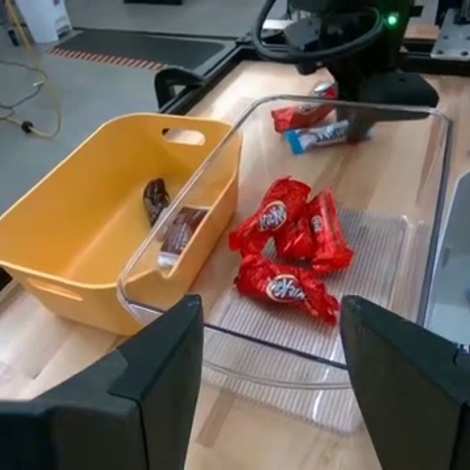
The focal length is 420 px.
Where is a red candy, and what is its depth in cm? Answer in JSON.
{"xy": [273, 282], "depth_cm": 31.8}
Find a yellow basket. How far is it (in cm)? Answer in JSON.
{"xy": [64, 240], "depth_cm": 37.4}
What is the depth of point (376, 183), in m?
0.420
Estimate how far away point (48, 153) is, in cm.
231.9
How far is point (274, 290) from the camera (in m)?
0.316
